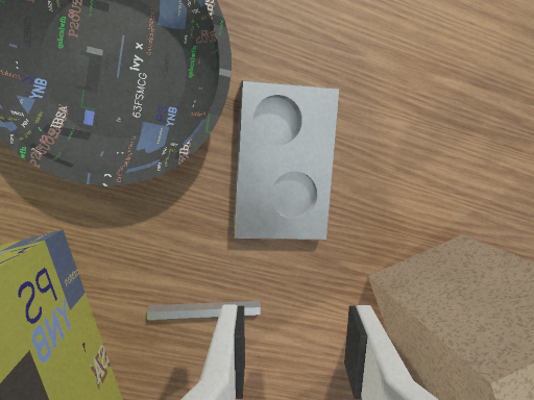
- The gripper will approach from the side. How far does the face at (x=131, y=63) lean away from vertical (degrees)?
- 90 deg.
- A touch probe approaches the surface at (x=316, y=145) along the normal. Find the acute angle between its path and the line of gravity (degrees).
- 0 deg.
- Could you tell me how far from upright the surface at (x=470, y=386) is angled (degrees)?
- 0 deg.
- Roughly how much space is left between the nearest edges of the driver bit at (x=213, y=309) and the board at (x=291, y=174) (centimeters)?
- 3.4 centimetres.
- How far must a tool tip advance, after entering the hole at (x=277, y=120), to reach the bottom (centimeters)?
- 0.9 centimetres.
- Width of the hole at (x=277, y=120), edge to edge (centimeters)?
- 2.3 centimetres.
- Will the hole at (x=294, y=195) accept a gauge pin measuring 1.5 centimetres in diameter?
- Yes.
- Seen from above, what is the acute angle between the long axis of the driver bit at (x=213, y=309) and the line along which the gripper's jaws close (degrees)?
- 1 deg.
